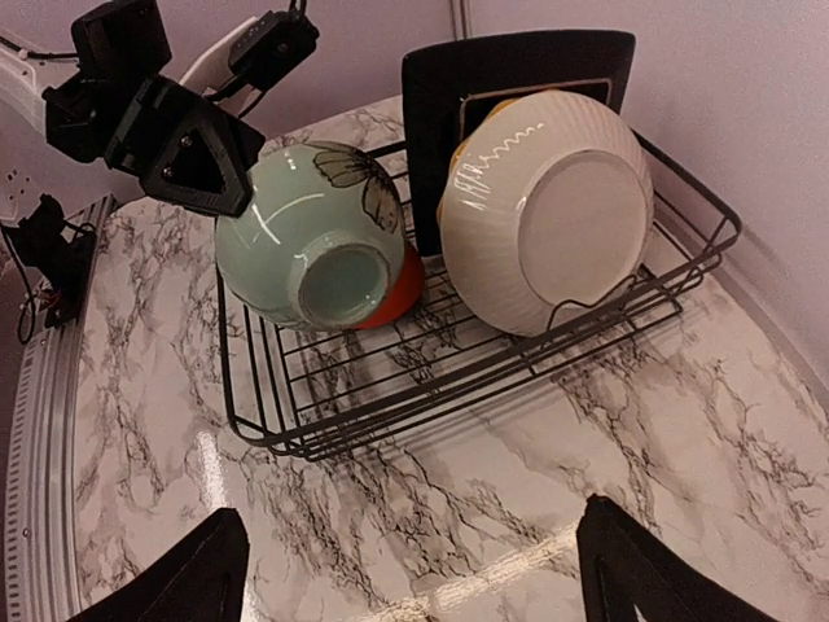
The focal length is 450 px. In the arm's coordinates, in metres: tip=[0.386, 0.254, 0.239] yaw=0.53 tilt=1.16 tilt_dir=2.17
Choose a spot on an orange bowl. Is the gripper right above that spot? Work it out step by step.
Orange bowl: at (407, 297)
Where the gripper would land: (456, 588)
Gap right in the image ≈ -0.029 m
Gap up in the image ≈ 0.239 m
Image right, in the arm's axes = (cos(yaw), sin(yaw)) = (cos(0.53), sin(0.53)) = (0.863, 0.506)
Image up, in the arm's axes = (-sin(yaw), cos(yaw)) = (-0.506, 0.863)
Move = gap right × image right + gap up × image up = -0.029 × (0.863, 0.506) + 0.239 × (-0.506, 0.863) = (-0.146, 0.192) m
Goal = tip + move = (0.386, 0.254) + (-0.146, 0.192) = (0.240, 0.446) m
Distance to move = √((-0.146)² + 0.192²) = 0.241 m
Lined up (within 0.02 m)? 0.241 ≥ 0.02, so no
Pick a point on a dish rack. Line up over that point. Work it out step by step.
Dish rack: at (312, 395)
Where the gripper would land: (456, 588)
Gap right in the image ≈ -0.118 m
Gap up in the image ≈ 0.164 m
Image right, in the arm's axes = (cos(yaw), sin(yaw)) = (cos(0.53), sin(0.53)) = (0.863, 0.506)
Image up, in the arm's axes = (-sin(yaw), cos(yaw)) = (-0.506, 0.863)
Move = gap right × image right + gap up × image up = -0.118 × (0.863, 0.506) + 0.164 × (-0.506, 0.863) = (-0.185, 0.082) m
Goal = tip + move = (0.386, 0.254) + (-0.185, 0.082) = (0.201, 0.336) m
Distance to move = √((-0.185)² + 0.082²) = 0.202 m
Already lined up (within 0.02 m)? 0.202 ≥ 0.02, so no
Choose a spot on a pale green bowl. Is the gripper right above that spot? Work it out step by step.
Pale green bowl: at (312, 253)
Where the gripper would land: (456, 588)
Gap right in the image ≈ -0.052 m
Gap up in the image ≈ 0.133 m
Image right, in the arm's axes = (cos(yaw), sin(yaw)) = (cos(0.53), sin(0.53)) = (0.863, 0.506)
Image up, in the arm's axes = (-sin(yaw), cos(yaw)) = (-0.506, 0.863)
Move = gap right × image right + gap up × image up = -0.052 × (0.863, 0.506) + 0.133 × (-0.506, 0.863) = (-0.112, 0.088) m
Goal = tip + move = (0.386, 0.254) + (-0.112, 0.088) = (0.274, 0.342) m
Distance to move = √((-0.112)² + 0.088²) = 0.142 m
Lined up (within 0.02 m)? 0.142 ≥ 0.02, so no
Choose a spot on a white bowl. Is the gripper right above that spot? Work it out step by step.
White bowl: at (548, 214)
Where the gripper would land: (456, 588)
Gap right in the image ≈ 0.084 m
Gap up in the image ≈ 0.215 m
Image right, in the arm's axes = (cos(yaw), sin(yaw)) = (cos(0.53), sin(0.53)) = (0.863, 0.506)
Image up, in the arm's axes = (-sin(yaw), cos(yaw)) = (-0.506, 0.863)
Move = gap right × image right + gap up × image up = 0.084 × (0.863, 0.506) + 0.215 × (-0.506, 0.863) = (-0.036, 0.228) m
Goal = tip + move = (0.386, 0.254) + (-0.036, 0.228) = (0.350, 0.482) m
Distance to move = √((-0.036)² + 0.228²) = 0.231 m
Lined up (within 0.02 m)? 0.231 ≥ 0.02, so no
